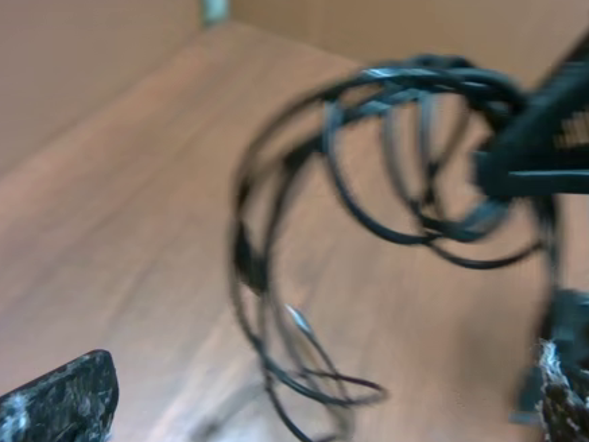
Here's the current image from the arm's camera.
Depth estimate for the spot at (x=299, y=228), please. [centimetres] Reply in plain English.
The estimated depth of the spot at (x=299, y=228) from the camera is 60.2 centimetres.

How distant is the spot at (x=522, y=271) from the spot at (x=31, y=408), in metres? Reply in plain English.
As the crow flies, the spot at (x=31, y=408) to the spot at (x=522, y=271) is 0.619 metres.

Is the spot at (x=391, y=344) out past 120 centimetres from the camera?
No

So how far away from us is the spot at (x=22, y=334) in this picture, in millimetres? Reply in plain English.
The z-distance from the camera to the spot at (x=22, y=334) is 487 millimetres.

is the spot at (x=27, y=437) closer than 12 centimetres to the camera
Yes

